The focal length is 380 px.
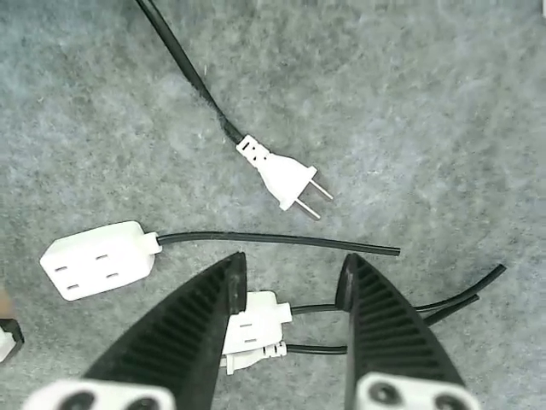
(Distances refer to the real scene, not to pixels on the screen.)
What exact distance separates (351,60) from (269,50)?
3.7 cm

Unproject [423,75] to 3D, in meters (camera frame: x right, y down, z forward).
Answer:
(0.064, -0.059, 0.175)

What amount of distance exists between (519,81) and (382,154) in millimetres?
68

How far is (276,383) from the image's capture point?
0.260 m

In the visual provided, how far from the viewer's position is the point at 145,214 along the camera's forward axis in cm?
20.5

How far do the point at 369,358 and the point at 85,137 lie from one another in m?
0.167

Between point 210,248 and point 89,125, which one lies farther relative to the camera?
point 210,248

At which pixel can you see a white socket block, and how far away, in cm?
(98,260), 19.4 cm

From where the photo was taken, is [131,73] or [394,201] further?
[394,201]

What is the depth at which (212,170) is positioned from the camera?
194 millimetres

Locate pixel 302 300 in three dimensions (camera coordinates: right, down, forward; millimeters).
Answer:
(13, 56, 230)

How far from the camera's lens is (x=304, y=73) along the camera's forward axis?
17.4 cm

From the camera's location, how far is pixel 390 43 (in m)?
0.169

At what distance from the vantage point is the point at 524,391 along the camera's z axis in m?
0.264

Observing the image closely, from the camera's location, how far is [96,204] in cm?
20.2

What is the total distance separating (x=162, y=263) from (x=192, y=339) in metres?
0.134

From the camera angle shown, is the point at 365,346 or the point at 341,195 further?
the point at 341,195

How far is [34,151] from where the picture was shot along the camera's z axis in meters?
0.190

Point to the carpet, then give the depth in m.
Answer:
(443,102), 0.180 m
